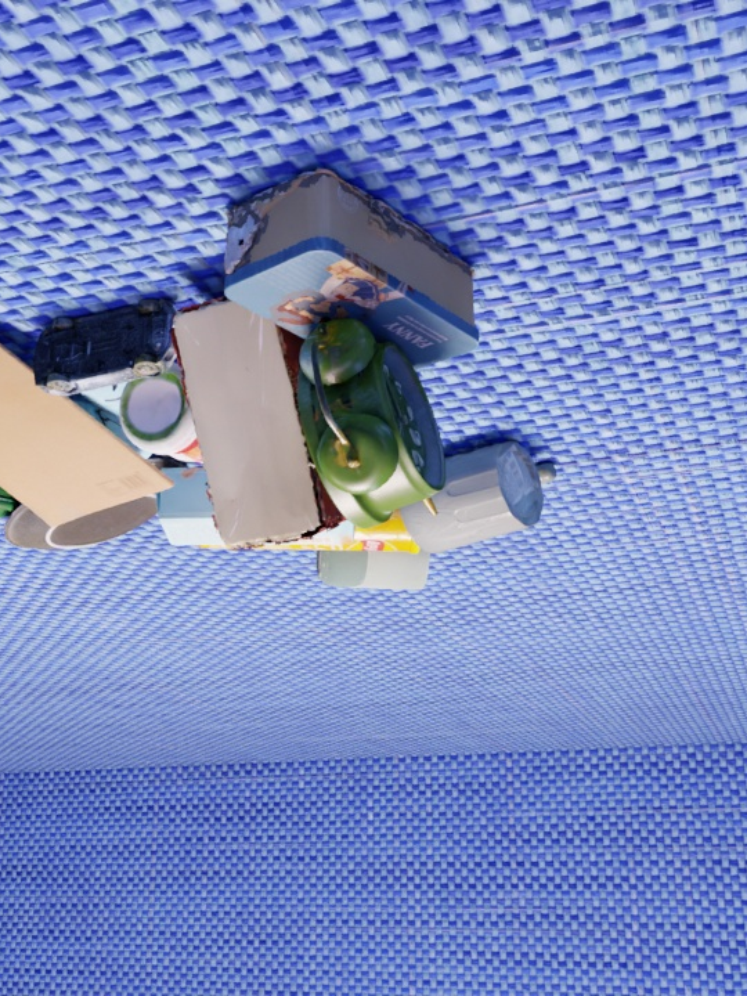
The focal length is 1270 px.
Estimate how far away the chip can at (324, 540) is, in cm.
120.8
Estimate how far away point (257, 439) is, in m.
0.812
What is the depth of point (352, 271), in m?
0.770
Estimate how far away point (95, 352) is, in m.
0.884
